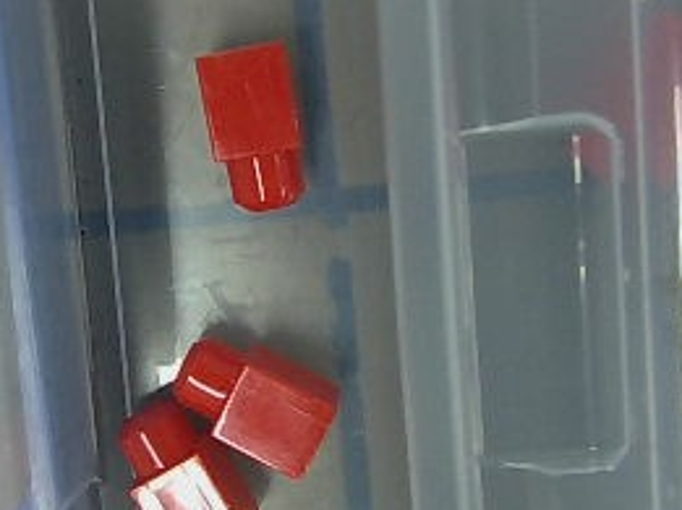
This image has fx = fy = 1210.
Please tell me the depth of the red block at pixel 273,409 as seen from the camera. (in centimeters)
About 42.5cm from the camera.
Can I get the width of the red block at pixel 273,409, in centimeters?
About 3.7cm.
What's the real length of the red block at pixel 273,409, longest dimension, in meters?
I'd put the red block at pixel 273,409 at 0.056m.
